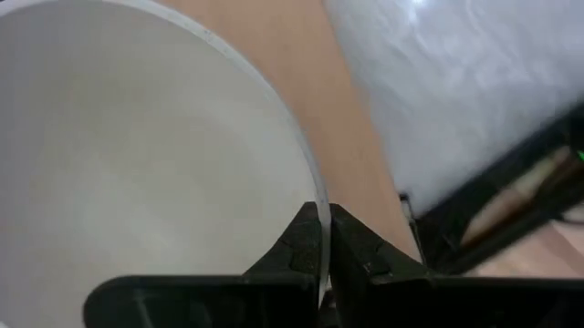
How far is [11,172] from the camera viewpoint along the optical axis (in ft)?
0.426

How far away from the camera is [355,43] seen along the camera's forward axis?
1.034 feet

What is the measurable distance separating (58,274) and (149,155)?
0.242 ft

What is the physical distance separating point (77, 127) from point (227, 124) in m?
0.071

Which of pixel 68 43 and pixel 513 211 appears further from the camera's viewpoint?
pixel 513 211

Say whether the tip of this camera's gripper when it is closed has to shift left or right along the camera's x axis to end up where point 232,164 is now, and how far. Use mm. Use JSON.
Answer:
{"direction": "left", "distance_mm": 37}

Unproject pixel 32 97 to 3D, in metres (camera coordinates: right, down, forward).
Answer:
(-0.108, -0.028, 0.120)

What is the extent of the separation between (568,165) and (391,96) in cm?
17.4

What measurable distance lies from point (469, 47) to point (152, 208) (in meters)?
0.312

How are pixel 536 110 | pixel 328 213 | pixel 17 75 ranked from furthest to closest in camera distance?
pixel 536 110, pixel 17 75, pixel 328 213

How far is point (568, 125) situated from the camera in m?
0.260

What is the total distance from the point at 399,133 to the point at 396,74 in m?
0.063

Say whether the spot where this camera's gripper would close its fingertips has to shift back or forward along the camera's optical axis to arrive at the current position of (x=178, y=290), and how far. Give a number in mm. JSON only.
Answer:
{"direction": "back", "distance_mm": 75}

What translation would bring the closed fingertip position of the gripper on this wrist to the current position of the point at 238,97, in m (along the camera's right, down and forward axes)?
(-0.031, -0.043, 0.000)

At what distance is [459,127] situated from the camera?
0.306 meters

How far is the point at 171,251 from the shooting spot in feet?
0.474

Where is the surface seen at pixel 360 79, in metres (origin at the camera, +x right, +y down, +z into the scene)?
(0.072, -0.094, 0.322)

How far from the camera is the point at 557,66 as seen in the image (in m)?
0.272

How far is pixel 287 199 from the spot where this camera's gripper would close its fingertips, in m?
0.017

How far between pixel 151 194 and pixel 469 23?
315 mm

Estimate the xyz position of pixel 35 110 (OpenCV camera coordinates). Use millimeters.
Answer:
(-109, -23, 123)

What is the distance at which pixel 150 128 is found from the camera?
0.130m

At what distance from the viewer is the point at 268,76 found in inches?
7.46

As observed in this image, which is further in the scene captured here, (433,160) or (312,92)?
(433,160)

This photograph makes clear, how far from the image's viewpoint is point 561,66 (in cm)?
27.1

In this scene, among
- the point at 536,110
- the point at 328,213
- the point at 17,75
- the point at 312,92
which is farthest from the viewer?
the point at 536,110

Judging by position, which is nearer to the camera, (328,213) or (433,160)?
(328,213)
